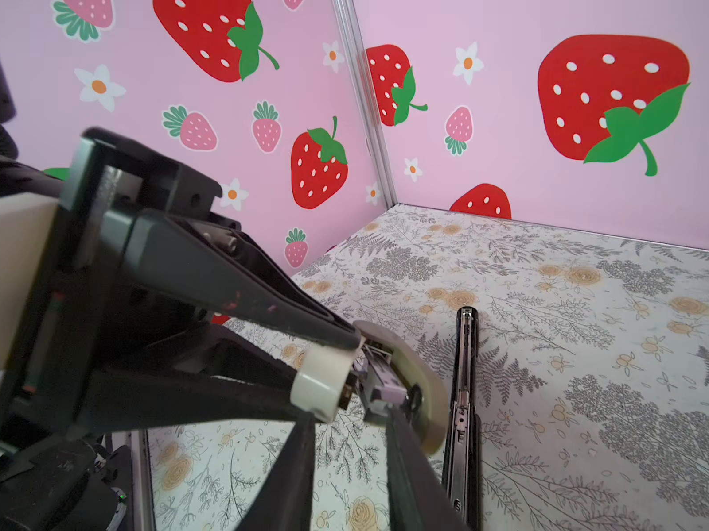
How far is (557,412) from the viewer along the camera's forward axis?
1.009ft

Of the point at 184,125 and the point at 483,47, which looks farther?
the point at 184,125

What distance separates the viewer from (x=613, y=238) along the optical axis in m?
0.480

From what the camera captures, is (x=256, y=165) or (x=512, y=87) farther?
(x=256, y=165)

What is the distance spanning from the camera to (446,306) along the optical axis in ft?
1.559

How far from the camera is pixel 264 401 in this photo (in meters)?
0.104

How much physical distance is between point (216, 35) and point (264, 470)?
68.7cm

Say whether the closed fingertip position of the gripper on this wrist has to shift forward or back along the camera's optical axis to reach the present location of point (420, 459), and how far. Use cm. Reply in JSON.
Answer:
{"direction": "back", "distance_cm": 2.2}

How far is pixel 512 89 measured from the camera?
52.4 centimetres

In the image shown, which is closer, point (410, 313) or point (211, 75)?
point (410, 313)

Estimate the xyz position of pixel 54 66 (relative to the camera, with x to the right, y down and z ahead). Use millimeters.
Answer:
(-457, -285, 440)

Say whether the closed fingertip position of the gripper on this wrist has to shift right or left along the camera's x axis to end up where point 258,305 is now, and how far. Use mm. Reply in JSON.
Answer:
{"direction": "left", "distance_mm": 29}

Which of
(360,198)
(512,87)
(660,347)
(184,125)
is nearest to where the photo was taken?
(660,347)

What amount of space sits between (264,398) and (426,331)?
1.220 feet

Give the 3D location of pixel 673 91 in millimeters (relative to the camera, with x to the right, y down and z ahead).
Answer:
(411, -210, 383)

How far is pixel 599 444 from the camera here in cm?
27.6

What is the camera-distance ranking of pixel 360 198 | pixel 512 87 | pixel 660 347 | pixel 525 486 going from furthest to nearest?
pixel 360 198 → pixel 512 87 → pixel 660 347 → pixel 525 486

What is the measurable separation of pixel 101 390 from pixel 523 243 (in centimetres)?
59.7

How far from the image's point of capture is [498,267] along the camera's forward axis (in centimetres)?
51.0

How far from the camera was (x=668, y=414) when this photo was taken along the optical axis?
27.8 cm

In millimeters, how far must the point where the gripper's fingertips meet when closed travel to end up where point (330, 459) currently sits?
291

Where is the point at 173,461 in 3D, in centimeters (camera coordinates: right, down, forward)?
(-24.1, 24.5, 39.9)

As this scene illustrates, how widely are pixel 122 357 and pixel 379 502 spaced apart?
0.287m

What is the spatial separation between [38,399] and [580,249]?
0.608 metres

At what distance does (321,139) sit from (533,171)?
473 millimetres

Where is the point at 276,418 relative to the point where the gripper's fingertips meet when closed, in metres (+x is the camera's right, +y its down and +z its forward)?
(-0.025, 0.002, 0.010)

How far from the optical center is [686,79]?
37.0 cm
